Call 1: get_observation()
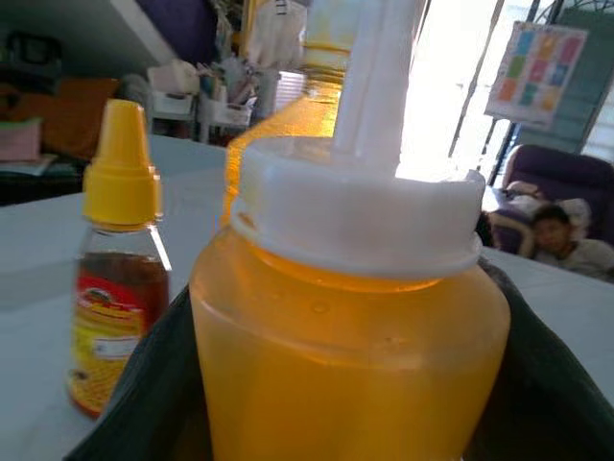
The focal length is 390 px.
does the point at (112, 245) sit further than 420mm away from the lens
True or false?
False
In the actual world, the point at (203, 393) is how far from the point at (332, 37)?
The distance is about 98mm.
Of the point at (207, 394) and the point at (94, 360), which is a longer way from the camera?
I think the point at (94, 360).
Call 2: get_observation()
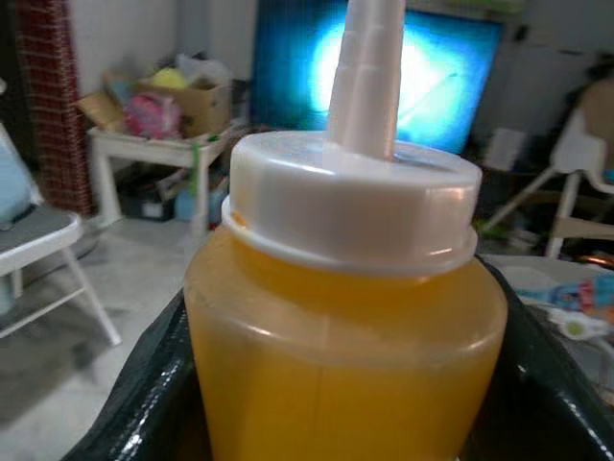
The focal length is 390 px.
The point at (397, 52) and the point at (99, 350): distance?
Looks like 1217mm.
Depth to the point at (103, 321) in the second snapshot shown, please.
The point at (103, 321) in the second snapshot shown sits about 1067mm away.
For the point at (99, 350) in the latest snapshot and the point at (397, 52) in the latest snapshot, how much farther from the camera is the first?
1001mm.
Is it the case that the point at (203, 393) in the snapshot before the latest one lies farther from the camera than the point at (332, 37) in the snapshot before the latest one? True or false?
False
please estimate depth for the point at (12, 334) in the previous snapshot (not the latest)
Around 244mm.
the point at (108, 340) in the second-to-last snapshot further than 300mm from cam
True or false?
False
